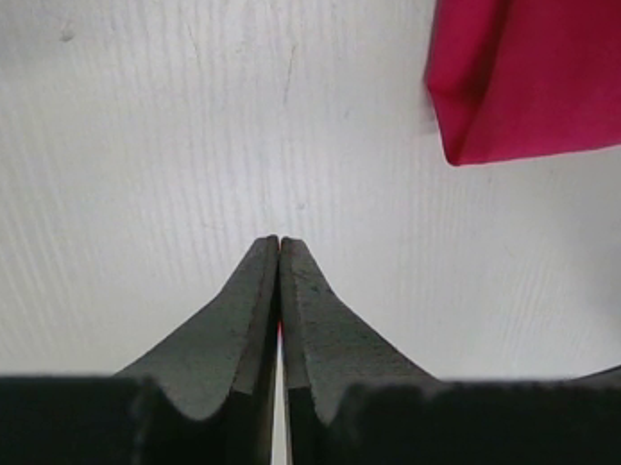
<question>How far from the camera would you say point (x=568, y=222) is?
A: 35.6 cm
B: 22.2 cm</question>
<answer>A</answer>
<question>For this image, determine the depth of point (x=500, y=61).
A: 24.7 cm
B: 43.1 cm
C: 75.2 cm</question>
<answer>A</answer>
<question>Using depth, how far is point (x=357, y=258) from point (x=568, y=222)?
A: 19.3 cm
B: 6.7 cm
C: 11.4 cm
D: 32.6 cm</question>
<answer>C</answer>
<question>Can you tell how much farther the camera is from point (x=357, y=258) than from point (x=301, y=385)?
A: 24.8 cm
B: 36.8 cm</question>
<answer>A</answer>
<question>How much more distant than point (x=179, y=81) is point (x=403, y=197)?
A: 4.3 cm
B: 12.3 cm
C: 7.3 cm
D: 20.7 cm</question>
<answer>C</answer>
